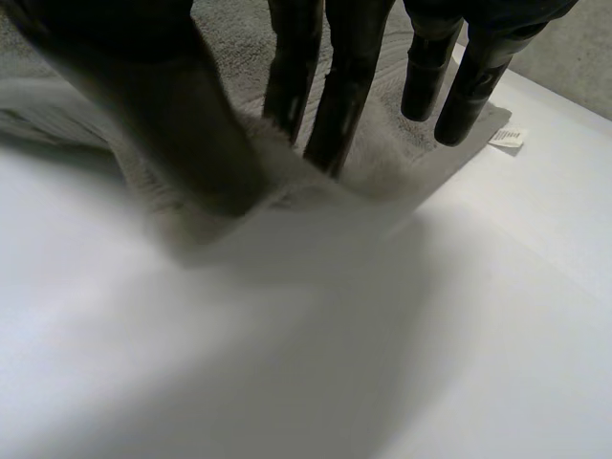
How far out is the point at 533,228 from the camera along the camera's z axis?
1.063 ft

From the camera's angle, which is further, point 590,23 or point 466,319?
point 590,23

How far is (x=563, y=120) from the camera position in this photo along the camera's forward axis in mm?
487

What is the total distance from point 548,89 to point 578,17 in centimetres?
10.6

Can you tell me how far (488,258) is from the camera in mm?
294

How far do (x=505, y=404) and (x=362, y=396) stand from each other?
8.9cm

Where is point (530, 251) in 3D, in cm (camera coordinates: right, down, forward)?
(18.6, 2.0, 30.6)

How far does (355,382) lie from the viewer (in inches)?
8.63

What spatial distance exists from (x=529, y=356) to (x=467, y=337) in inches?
1.70

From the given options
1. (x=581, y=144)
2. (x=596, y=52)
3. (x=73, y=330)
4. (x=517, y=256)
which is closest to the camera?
(x=73, y=330)

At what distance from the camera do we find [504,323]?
0.855ft

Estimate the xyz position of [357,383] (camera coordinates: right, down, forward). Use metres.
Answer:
(0.032, 0.092, 0.219)

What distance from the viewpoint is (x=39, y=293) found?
0.221 metres

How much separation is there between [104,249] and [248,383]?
129 millimetres

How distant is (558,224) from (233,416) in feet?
1.024

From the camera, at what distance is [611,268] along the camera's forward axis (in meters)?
0.308

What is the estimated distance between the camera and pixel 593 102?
1.939 ft

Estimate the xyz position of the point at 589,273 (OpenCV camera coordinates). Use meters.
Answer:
(0.231, 0.038, 0.301)

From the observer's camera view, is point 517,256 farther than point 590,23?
No

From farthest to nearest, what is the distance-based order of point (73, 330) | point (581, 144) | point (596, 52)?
1. point (596, 52)
2. point (581, 144)
3. point (73, 330)

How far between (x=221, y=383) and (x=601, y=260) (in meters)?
0.317

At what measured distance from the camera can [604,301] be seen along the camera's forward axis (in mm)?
286

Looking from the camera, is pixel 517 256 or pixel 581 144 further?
pixel 581 144
